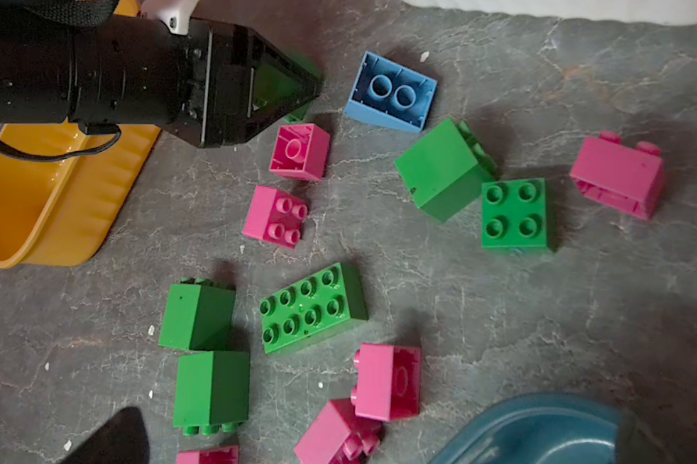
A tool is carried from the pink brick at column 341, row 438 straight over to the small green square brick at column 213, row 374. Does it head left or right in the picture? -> left
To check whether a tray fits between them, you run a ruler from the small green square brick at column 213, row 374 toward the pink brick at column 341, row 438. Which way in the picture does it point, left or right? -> right
